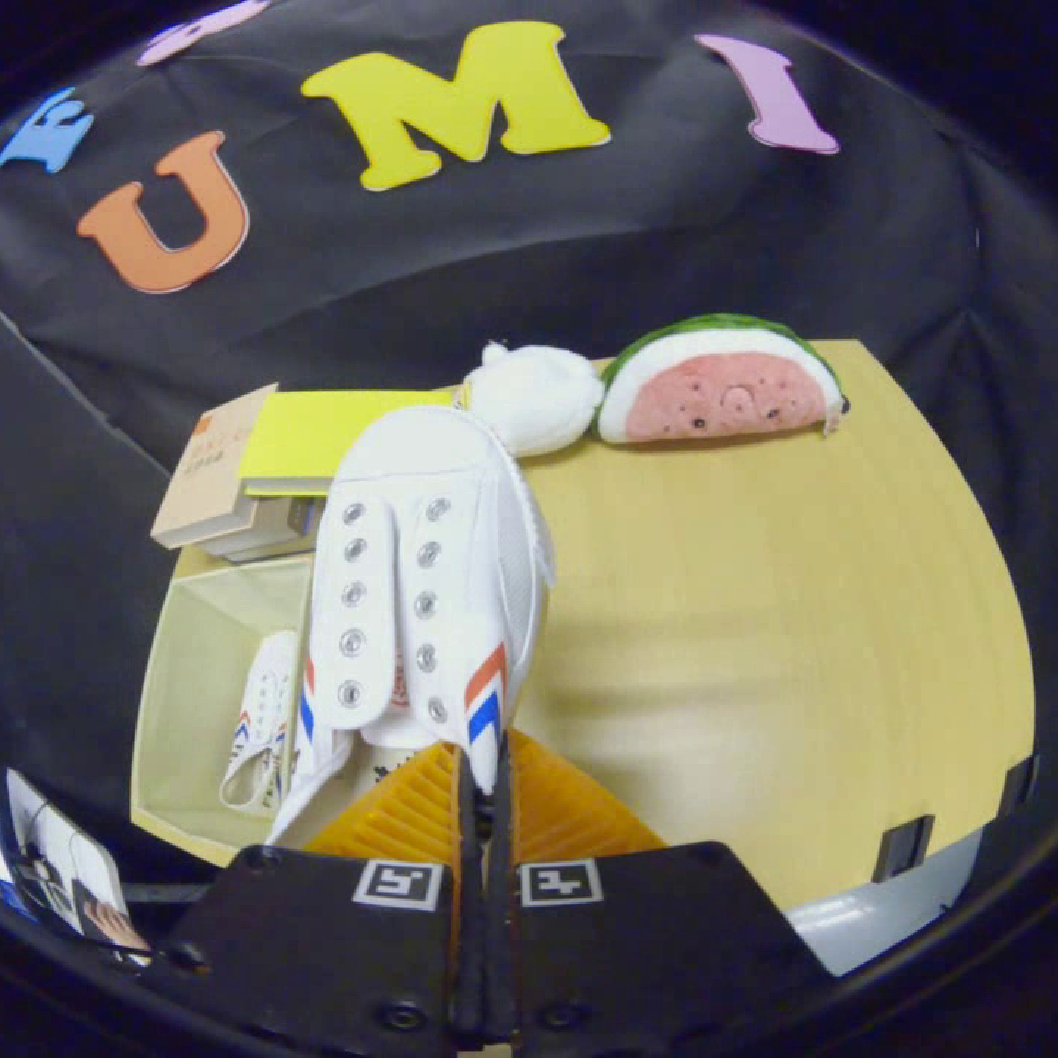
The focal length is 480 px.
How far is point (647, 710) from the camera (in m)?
0.359
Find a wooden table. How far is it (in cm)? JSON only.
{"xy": [783, 617], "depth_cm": 36.7}
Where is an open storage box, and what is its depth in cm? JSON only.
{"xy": [196, 691], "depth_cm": 39.3}
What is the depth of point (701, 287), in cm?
55.0
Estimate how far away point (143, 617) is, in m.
0.800
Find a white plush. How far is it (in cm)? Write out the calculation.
Position in the image: (537, 394)
Edge pixels: (465, 398), (599, 405)
Apparent size = sqrt((599 - 465)^2 + (405 - 398)^2) = 134 px
Physical size: about 14.7 cm
Depth = focal length * physical size / apparent size = 480 * 14.7 / 134 = 52.7 cm
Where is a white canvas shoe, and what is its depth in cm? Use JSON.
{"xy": [416, 588], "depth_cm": 14.2}
